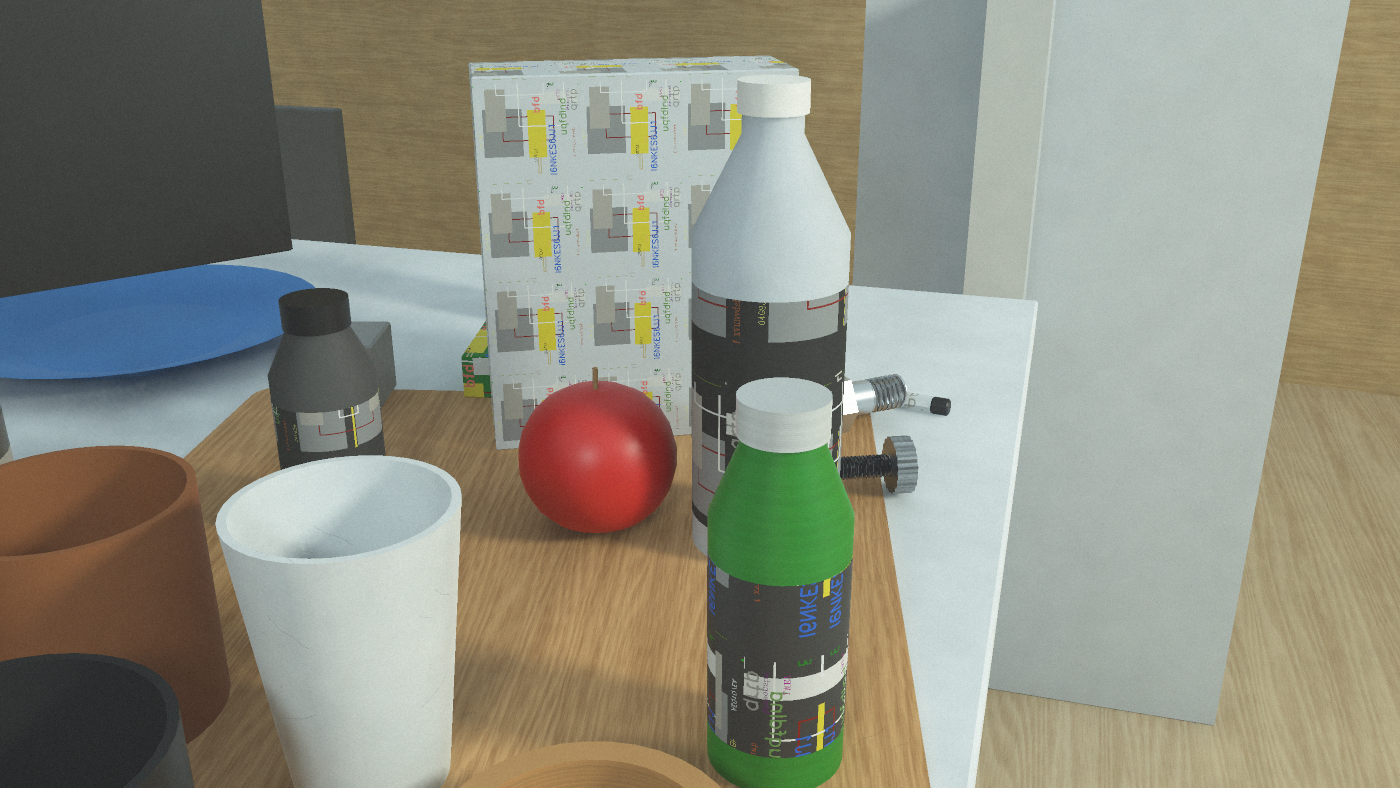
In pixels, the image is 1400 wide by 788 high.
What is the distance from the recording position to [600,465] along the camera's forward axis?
21.34 inches

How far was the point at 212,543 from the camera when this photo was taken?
57.1 cm

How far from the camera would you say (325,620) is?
359 mm

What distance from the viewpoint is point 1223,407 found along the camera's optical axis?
1612 mm

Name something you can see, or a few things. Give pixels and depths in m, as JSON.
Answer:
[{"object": "bottle", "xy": [779, 593], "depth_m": 0.382}, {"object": "box", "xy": [596, 220], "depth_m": 0.631}]

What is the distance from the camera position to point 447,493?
0.40m

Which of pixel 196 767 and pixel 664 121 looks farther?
pixel 664 121

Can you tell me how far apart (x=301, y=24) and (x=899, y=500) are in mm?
3616

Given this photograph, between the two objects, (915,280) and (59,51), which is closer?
(59,51)

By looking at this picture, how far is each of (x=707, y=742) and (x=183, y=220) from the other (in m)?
0.40

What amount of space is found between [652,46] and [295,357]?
297.8 cm

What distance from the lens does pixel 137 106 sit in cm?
60.3

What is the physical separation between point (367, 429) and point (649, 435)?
129 millimetres

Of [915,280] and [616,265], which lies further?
[915,280]

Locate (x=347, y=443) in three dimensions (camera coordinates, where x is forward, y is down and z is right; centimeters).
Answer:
(55.3, 2.2, -15.8)

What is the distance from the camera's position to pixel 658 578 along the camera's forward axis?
0.54 metres

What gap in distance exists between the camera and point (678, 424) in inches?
26.86

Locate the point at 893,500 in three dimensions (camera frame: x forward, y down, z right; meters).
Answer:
(0.617, 0.053, 0.097)
